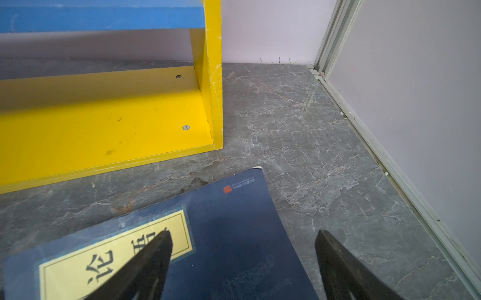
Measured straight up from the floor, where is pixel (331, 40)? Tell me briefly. Measured up from the floor, pixel (331, 40) is at 1.7 inches.
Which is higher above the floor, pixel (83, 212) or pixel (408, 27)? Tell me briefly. The one that's higher is pixel (408, 27).
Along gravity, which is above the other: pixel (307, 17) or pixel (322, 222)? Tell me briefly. The one that's higher is pixel (307, 17).
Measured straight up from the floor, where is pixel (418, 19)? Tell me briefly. Measured up from the floor, pixel (418, 19) is at 4.9 inches.
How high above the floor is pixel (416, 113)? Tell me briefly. Relative to the floor, the height of pixel (416, 113) is 2.0 inches.
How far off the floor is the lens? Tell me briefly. The lens's height over the floor is 6.9 inches.
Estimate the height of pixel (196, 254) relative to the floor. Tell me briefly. Relative to the floor, the height of pixel (196, 254) is 0.6 inches.
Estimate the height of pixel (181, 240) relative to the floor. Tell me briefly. Pixel (181, 240) is 0.8 inches above the floor.
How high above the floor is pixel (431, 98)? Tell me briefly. Measured up from the floor, pixel (431, 98) is at 2.8 inches.
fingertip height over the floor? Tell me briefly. The tool tip's height over the floor is 2.8 inches.
